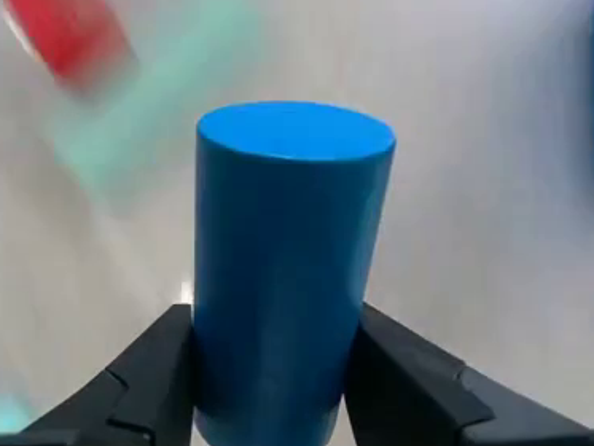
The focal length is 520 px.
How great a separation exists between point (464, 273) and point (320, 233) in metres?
0.137

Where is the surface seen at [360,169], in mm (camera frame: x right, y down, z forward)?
(8, -7, 70)

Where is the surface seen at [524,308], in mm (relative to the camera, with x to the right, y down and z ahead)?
(80, 30, 193)

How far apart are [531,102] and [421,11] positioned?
0.178ft

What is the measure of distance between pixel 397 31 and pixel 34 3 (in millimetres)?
140

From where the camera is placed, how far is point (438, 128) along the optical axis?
0.204 metres

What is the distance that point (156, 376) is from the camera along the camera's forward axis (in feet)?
0.231

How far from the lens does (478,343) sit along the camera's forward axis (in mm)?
191

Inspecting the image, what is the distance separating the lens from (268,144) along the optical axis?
7.1 cm

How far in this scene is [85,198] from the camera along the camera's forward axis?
7.67 inches

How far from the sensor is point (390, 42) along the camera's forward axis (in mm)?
210

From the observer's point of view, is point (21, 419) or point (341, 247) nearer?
point (341, 247)

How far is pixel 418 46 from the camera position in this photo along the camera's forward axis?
21.0 centimetres

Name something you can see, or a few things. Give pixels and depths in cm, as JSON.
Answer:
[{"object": "medium-blue cylinder block", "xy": [289, 247], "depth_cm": 7.2}]

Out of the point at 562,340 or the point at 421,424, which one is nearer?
the point at 421,424

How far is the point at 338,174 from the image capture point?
0.068 m

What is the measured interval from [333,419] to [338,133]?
0.052 m
